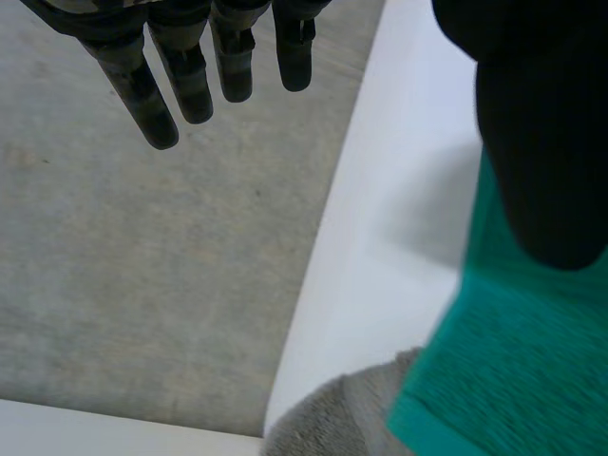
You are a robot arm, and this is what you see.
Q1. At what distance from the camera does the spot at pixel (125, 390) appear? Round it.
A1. 53 centimetres

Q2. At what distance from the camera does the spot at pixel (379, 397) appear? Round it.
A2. 18 centimetres

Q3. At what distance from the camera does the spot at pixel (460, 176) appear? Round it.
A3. 23 centimetres

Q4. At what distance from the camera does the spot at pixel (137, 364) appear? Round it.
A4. 53 centimetres

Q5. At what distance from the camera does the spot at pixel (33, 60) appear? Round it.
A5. 46 centimetres

